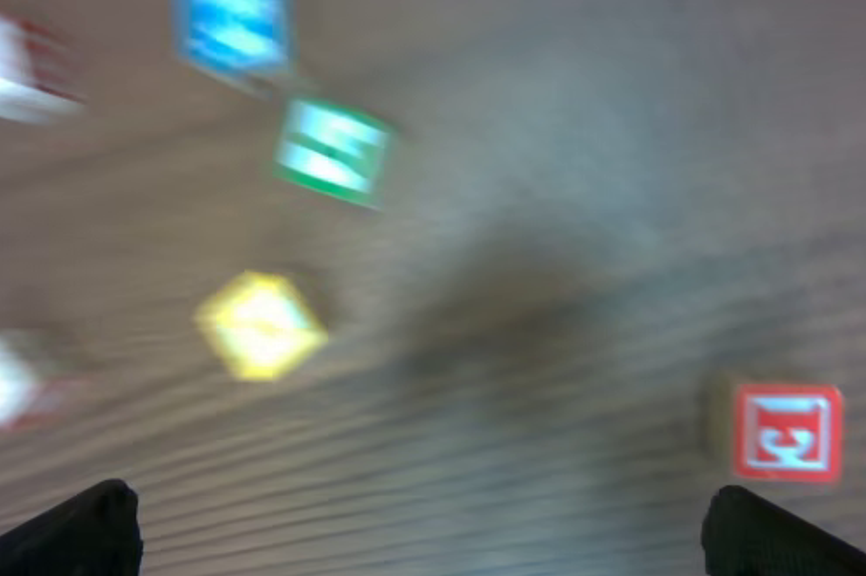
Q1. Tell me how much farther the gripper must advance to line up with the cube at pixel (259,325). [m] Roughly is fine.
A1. 0.10 m

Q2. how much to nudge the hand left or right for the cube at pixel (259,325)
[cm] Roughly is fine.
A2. 6 cm left

